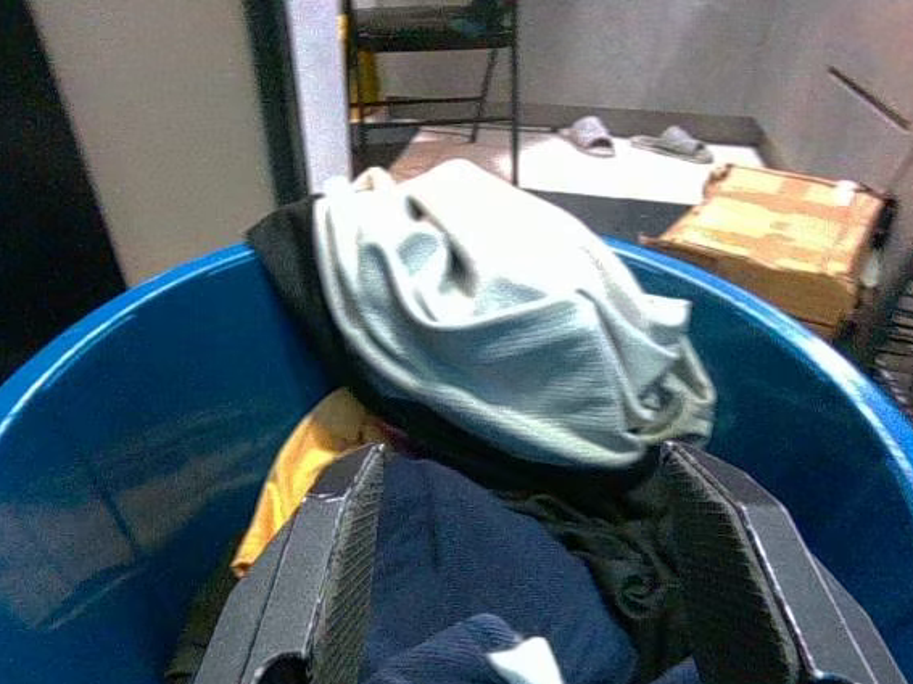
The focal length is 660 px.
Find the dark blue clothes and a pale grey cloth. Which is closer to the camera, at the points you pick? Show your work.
Dark blue clothes: pixel (475, 618), depth ≈ 19.8 cm
Pale grey cloth: pixel (483, 314), depth ≈ 24.6 cm
Comparison: 19.8 < 24.6
Answer: dark blue clothes
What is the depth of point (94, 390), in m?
0.25
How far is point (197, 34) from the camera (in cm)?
84.4
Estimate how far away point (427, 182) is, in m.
0.31
